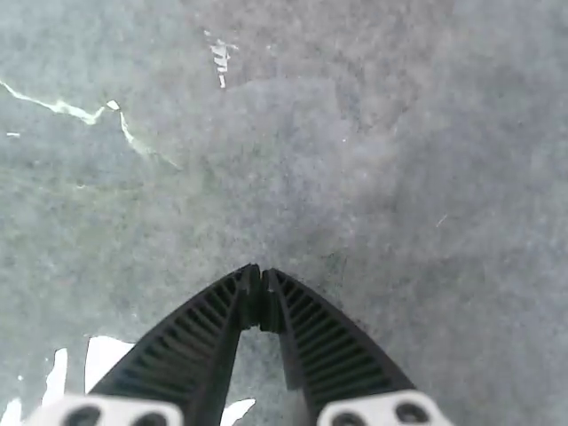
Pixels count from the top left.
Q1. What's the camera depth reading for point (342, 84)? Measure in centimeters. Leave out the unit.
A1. 14.8

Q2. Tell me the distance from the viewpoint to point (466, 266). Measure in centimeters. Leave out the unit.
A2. 13.9

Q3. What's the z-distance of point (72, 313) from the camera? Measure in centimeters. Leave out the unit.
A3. 13.8

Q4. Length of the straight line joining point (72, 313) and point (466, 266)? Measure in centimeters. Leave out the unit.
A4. 13.7

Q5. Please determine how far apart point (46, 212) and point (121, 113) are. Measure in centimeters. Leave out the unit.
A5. 4.4

